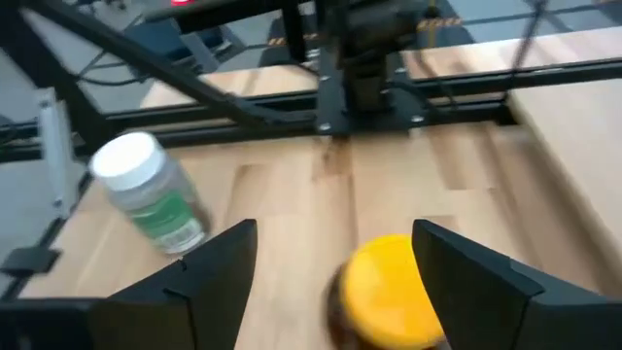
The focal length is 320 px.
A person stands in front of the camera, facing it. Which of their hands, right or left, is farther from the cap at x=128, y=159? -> Left.
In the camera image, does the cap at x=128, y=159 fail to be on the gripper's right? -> Yes.
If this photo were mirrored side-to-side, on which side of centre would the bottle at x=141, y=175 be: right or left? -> Right.
